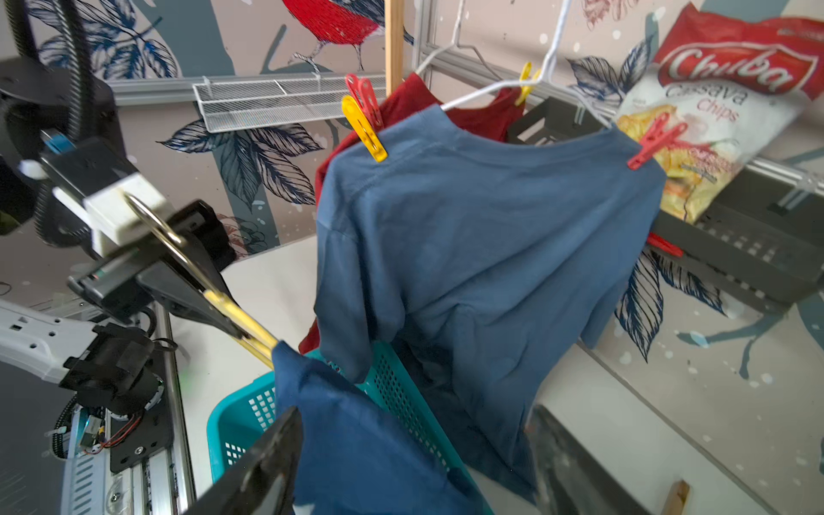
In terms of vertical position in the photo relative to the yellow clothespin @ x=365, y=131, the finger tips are further down.
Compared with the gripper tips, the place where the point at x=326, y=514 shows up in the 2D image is lower.
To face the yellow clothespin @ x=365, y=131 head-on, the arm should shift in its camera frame up.
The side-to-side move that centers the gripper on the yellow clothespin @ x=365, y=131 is 5 centimetres left.
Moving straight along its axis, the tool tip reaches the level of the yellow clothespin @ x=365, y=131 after 22 centimetres.
